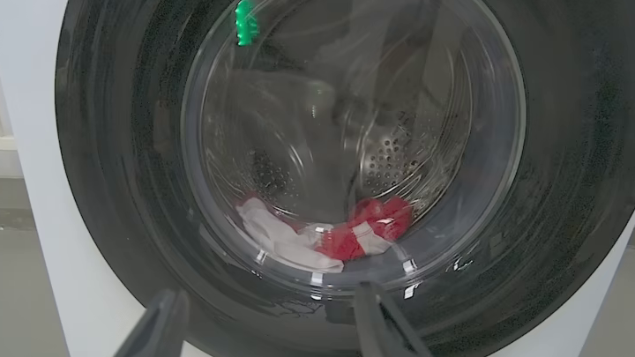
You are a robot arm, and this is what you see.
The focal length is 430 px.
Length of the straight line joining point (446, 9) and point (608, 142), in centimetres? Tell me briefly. Around 16.1 centimetres, point to point.
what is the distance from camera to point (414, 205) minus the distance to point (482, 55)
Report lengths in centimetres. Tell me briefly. Roughly 9.2 centimetres farther from the camera.
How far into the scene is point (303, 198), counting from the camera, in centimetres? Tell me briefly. 47.5 centimetres from the camera.
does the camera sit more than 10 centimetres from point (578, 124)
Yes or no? Yes.
